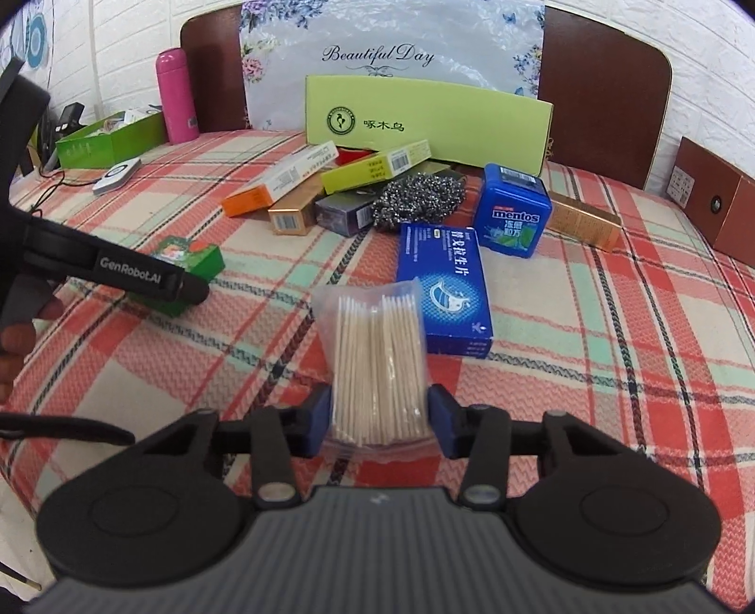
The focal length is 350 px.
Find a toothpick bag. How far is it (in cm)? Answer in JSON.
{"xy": [378, 364], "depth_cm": 14.4}
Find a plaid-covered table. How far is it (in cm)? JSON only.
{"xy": [614, 354], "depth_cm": 19.1}
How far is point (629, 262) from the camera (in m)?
0.269
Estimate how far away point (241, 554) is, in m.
0.039
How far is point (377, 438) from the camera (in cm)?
12.5
